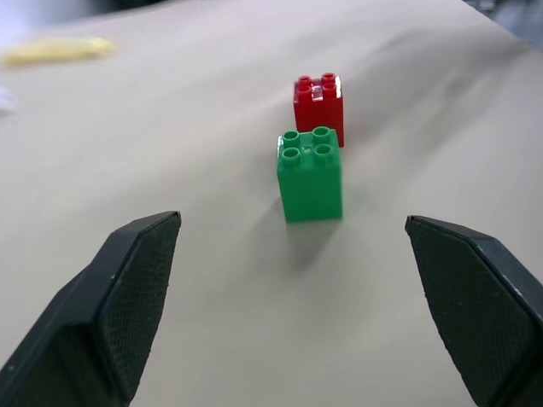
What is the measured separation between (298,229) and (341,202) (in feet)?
0.09

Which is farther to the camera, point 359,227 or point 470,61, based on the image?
point 470,61

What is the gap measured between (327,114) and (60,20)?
88.1cm

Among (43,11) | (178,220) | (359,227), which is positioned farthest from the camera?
(43,11)

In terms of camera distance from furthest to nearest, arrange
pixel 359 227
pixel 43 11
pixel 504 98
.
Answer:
pixel 43 11 → pixel 504 98 → pixel 359 227

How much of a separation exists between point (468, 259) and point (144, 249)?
0.233 ft

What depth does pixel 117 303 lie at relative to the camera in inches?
2.44

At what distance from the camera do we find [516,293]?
61 millimetres

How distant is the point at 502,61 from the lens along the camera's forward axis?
0.27 meters

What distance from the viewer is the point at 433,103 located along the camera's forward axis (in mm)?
243

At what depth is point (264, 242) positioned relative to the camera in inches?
6.84

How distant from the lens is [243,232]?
183 mm

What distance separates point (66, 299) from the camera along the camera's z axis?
5.9 centimetres

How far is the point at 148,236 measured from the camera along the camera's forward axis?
0.08 m

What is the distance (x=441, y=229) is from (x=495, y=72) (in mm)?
241

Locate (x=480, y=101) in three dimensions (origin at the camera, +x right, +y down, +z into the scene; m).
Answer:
(0.146, -0.072, 0.233)

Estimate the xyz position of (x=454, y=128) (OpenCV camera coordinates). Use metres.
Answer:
(0.117, -0.048, 0.214)

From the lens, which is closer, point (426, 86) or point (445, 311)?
point (445, 311)

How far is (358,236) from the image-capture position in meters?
0.16

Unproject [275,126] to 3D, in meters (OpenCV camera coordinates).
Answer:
(0.003, -0.060, 0.263)

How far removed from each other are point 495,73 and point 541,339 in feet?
0.88

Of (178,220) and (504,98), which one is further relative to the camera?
(504,98)
